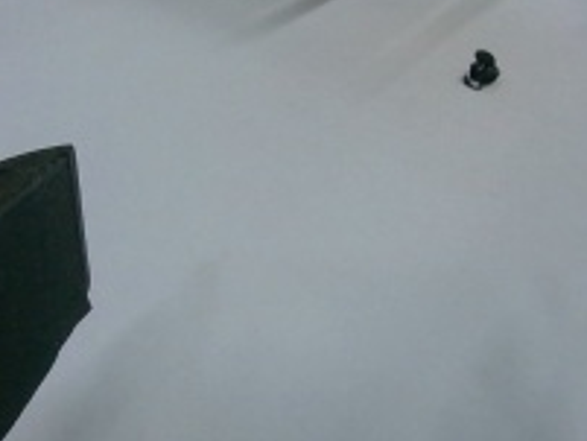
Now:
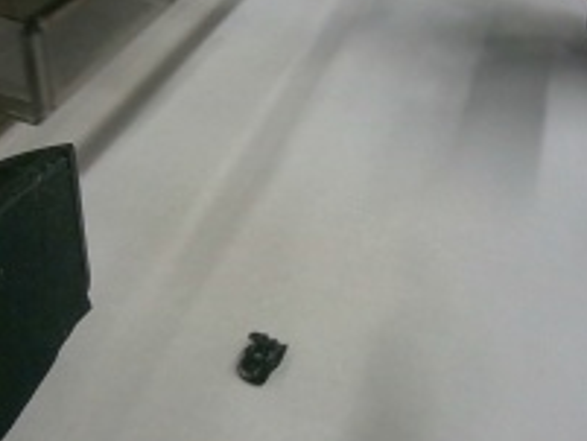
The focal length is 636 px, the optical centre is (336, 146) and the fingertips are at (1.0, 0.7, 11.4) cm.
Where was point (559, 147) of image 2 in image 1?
out of view
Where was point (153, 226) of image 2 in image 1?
[407, 11]
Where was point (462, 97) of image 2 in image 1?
out of view
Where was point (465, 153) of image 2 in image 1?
out of view
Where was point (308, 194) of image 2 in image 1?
[525, 14]
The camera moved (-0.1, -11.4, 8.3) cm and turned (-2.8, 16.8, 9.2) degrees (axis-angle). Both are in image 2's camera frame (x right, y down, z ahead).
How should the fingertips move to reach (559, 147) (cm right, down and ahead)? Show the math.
Same point in image 1: out of view, so can't triangulate
Depth by eye ≈ 30.8 cm
Right of the camera = (x - centre x) · depth / focal length = (559 - 336) · 30.8 / 636 = 10.8 cm
Down from the camera = (y - centre y) · depth / focal length = (147 - 146) · 30.8 / 636 = 0.0 cm
From the fingertips = (right, down, depth) - fingertips = (10.8, 0.0, 30.8) - (1.0, 0.7, 11.4) = (9.8, -0.7, 19.4) cm
Would closing now pinch that exact spot? no
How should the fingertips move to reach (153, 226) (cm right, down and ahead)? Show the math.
Same point in image 1: (407, 11)
Lens distortion: small
Without the rotation = (407, 11) rotated by (2.8, -16.8, -9.2) degrees = (193, -19)
Shift in y = -19 - 226 = -245 px
Pixels from centre = -19 - 146 = -165 px
Depth = (focal length · move down - pixels from centre · move ahead) / shift = (636 · (-11.4) - (-165) · 8.3) / (-245) = (-7250.4 - (-1369.5)) / (-245) = -5880.9 / (-245) = 24.0 cm
Right of the camera = (x - centre x) · depth / focal length = (153 - 336) · 24.0 / 636 = -6.9 cm
Down from the camera = (y - centre y) · depth / focal length = (226 - 146) · 24.0 / 636 = 3.0 cm
From the fingertips = (right, down, depth) - fingertips = (-6.9, 3.0, 24.0) - (1.0, 0.7, 11.4) = (-7.9, 2.3, 12.6) cm
Would closing now pinch that exact spot? no
